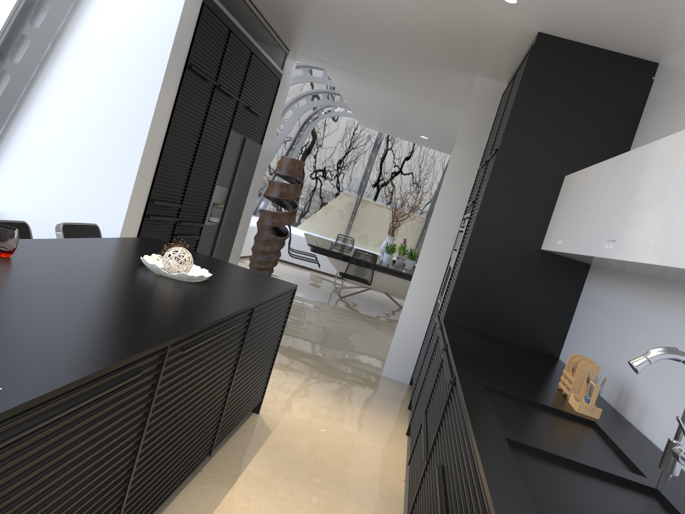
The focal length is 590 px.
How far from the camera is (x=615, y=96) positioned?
3.91 m

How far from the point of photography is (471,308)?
161 inches

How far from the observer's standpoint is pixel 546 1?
3.48 m

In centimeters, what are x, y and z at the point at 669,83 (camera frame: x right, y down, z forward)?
(196, -104, 355)

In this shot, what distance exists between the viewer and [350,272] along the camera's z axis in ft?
30.3

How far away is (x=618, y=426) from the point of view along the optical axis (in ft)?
8.16

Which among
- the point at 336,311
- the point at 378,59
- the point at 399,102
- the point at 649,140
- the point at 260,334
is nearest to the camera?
the point at 260,334

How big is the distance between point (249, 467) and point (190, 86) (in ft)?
9.81

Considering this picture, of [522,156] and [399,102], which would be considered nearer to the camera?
[522,156]

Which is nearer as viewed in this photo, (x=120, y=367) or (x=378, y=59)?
(x=120, y=367)

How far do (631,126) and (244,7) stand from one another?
354 cm

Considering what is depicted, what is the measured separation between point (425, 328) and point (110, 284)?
147 inches

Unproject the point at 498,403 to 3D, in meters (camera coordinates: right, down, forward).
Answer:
(0.61, 0.58, 2.32)

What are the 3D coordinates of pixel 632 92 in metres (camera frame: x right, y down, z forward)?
(1.90, -1.08, 3.90)

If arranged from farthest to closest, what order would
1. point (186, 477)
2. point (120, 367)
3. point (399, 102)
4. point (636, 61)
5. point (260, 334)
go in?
point (399, 102) → point (636, 61) → point (260, 334) → point (186, 477) → point (120, 367)

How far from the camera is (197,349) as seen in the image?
2097 mm

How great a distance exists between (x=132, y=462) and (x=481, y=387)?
4.50 ft

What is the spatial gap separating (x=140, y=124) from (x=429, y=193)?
341 inches

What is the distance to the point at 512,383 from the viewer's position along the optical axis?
270cm

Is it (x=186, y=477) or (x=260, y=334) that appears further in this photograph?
(x=260, y=334)

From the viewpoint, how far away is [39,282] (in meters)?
1.98

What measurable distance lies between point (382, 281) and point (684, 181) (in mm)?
7300

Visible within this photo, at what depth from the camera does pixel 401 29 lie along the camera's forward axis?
4777mm
